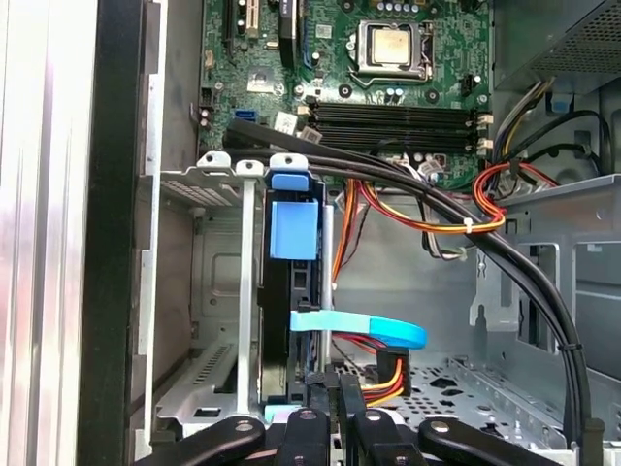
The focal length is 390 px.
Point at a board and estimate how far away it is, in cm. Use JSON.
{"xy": [460, 33], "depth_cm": 32.9}
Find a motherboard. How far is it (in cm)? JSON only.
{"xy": [352, 75], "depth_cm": 32.2}
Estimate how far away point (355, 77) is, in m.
0.32
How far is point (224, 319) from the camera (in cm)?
32.2
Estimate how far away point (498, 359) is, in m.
0.31
